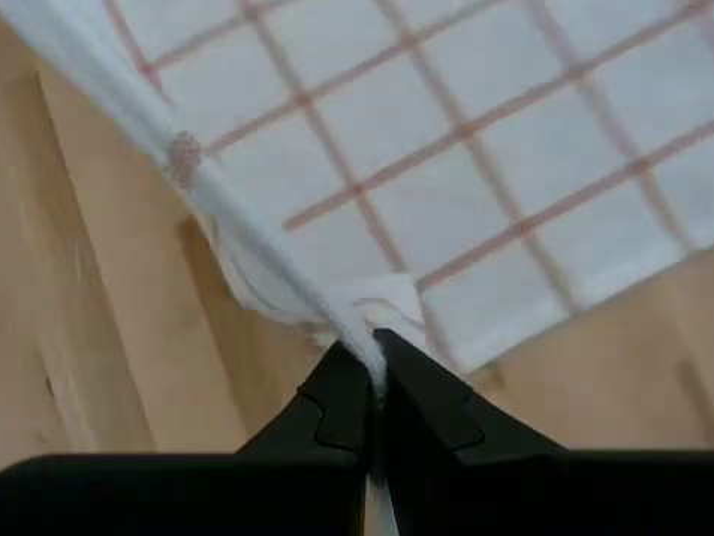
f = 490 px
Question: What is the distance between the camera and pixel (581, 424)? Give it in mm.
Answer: about 252 millimetres

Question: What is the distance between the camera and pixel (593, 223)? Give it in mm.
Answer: about 250 millimetres

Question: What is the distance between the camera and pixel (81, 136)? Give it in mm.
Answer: about 255 millimetres

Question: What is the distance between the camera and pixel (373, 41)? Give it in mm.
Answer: about 252 millimetres

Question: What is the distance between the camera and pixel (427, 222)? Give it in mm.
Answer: about 248 millimetres

